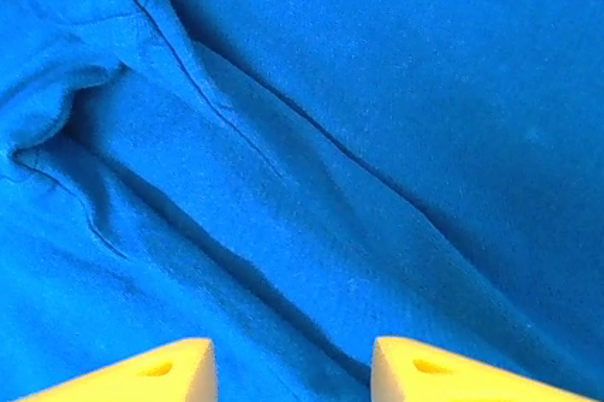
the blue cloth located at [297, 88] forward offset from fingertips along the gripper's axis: 56 mm.
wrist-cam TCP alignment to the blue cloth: 2 mm right / 29 mm up.
